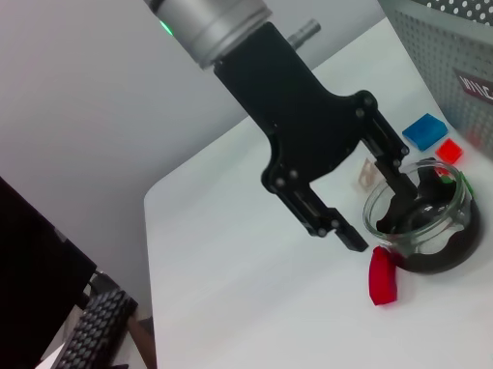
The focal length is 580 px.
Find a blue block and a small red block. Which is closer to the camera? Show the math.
Blue block: at (428, 129), depth ≈ 53.3 cm
Small red block: at (383, 287), depth ≈ 40.8 cm
Compare the depths: 40.8 < 53.3
Closer to the camera: small red block
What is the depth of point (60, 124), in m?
0.783
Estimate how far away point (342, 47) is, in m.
0.856
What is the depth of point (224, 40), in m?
0.335
